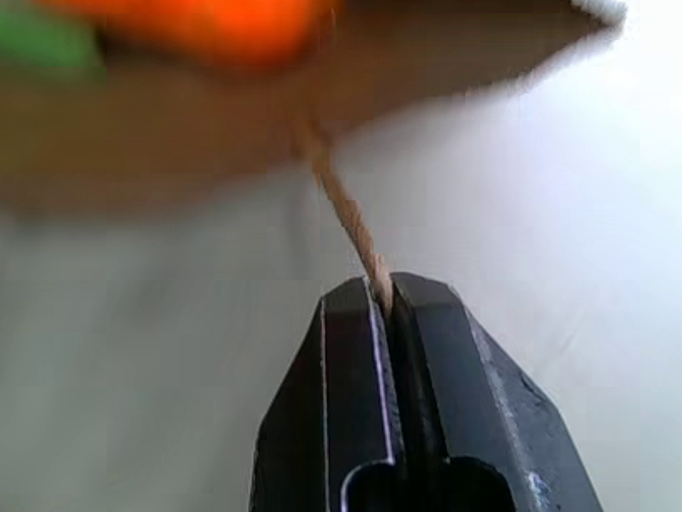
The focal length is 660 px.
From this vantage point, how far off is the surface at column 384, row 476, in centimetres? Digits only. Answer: 6.3
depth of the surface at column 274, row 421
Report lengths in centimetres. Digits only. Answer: 7.1
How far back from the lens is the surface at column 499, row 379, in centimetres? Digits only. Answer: 7.1
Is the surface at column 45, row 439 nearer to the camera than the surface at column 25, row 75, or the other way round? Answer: surface at column 45, row 439
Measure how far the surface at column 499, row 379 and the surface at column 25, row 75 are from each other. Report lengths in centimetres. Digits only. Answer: 12.4
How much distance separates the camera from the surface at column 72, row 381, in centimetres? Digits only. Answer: 12.0
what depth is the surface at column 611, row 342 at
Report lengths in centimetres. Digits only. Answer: 13.5
